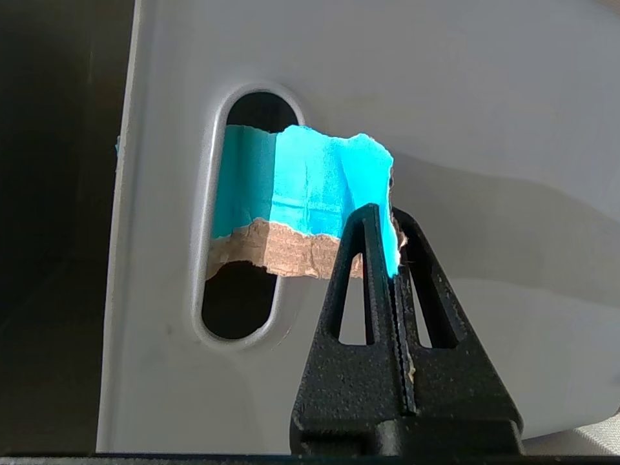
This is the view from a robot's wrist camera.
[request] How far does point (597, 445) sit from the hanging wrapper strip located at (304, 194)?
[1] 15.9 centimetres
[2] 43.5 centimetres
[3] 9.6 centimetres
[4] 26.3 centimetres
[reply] [4]
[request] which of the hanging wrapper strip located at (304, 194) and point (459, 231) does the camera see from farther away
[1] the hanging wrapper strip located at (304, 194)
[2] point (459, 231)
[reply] [2]
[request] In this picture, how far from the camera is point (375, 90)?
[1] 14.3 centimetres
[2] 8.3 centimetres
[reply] [1]
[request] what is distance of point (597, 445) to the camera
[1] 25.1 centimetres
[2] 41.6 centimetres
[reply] [1]
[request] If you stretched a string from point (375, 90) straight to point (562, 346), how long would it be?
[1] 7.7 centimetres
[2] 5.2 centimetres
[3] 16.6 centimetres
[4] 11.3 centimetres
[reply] [3]
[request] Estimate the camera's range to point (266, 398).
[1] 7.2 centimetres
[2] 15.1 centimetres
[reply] [2]
